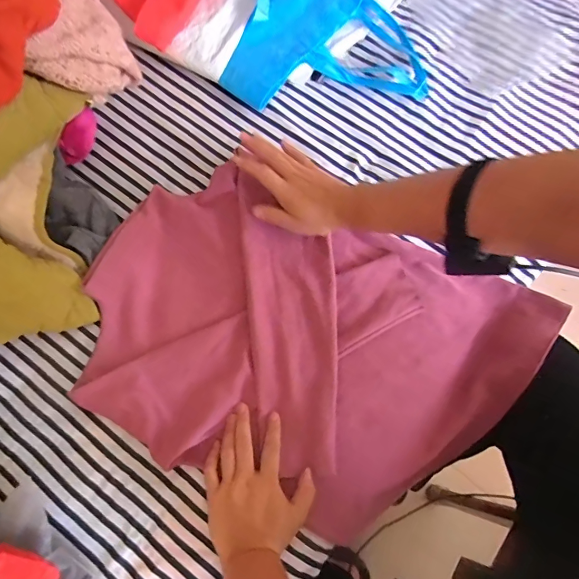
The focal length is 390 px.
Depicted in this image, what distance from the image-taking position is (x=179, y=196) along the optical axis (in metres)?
0.566

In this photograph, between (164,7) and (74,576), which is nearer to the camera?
(74,576)

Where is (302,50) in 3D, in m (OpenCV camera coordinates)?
(0.016, -0.366, 0.654)

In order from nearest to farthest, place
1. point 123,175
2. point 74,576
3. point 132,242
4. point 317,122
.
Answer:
point 74,576 → point 132,242 → point 123,175 → point 317,122

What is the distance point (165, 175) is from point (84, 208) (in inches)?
5.38

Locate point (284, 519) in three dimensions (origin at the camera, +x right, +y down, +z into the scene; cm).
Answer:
(-0.6, 26.3, 41.7)

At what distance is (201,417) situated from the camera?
0.451 m

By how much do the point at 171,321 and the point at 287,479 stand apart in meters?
0.250

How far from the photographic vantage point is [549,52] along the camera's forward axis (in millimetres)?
739

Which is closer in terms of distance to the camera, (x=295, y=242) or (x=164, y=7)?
(x=295, y=242)

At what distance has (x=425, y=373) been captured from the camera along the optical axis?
1.700 feet

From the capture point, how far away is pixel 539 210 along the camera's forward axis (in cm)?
34.8

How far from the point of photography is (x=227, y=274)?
0.539 meters

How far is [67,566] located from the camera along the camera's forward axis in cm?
37.1

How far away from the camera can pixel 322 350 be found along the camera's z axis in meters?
0.506

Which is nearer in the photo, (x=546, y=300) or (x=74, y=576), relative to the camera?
(x=74, y=576)

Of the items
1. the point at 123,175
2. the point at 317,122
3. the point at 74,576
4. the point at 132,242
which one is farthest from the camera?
the point at 317,122

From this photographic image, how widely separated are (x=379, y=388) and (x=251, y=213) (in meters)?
0.292

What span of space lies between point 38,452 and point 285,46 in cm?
69.1

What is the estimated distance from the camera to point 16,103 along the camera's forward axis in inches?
17.16

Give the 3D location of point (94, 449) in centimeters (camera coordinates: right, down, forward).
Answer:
(-24.5, 20.0, 44.6)

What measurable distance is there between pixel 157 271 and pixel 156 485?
27.9 cm

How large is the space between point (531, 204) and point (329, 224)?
0.228 metres
